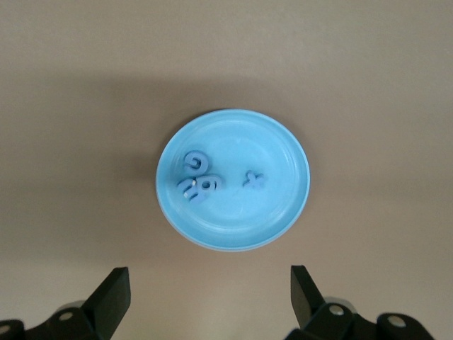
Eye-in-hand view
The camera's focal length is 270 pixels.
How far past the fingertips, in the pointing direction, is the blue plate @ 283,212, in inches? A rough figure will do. 8 in
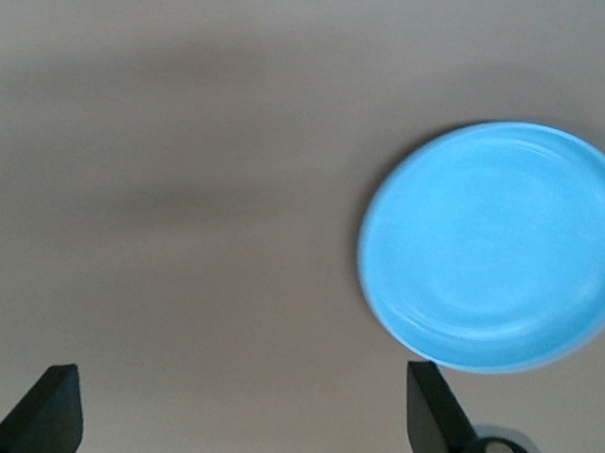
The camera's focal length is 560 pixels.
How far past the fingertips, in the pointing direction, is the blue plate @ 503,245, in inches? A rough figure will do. 10 in
